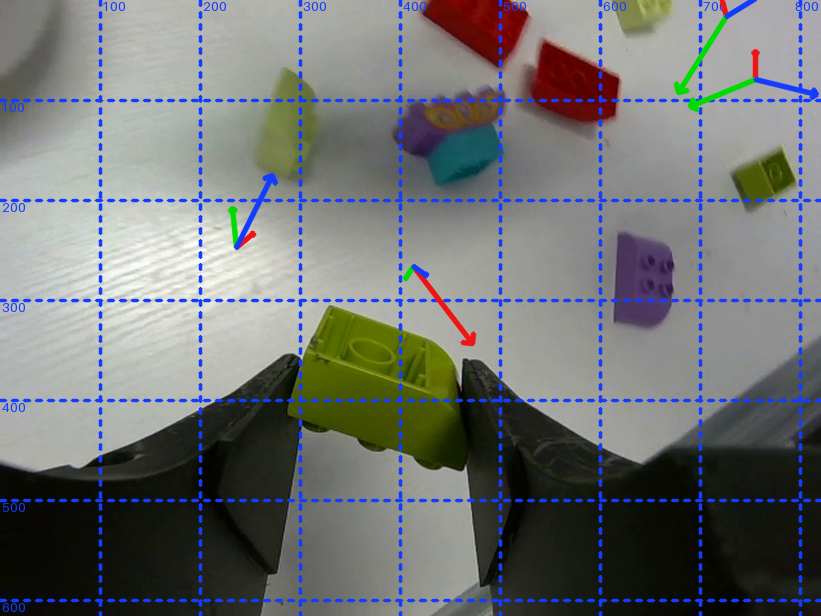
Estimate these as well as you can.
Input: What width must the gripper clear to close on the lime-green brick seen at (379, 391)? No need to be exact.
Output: 40 mm.
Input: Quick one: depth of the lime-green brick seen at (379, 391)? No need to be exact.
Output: 119 mm.
